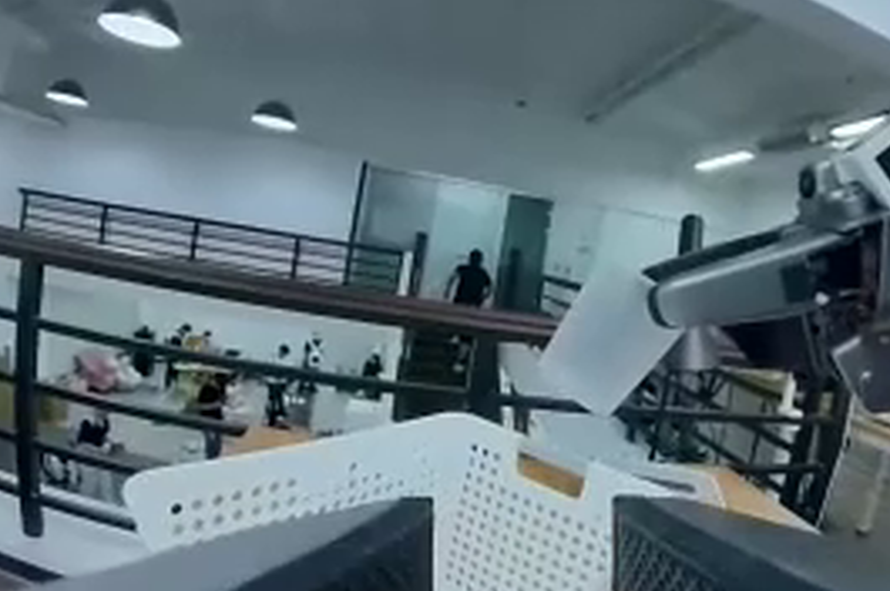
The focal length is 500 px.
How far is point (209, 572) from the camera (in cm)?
5.5
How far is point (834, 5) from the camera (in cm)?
143.4
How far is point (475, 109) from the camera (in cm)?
595.6
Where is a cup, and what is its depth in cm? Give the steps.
Pixel: (599, 340)
Edge pixels: (566, 312), (645, 375)
Apparent size = sqrt((645 - 566)**2 + (375 - 312)**2) = 101 px
True size ~ 5.5 cm
Distance from the camera = focal length * true size / apparent size = 500 * 5.5 / 101 = 27.2 cm
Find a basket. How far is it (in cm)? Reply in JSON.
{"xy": [508, 575], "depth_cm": 46.0}
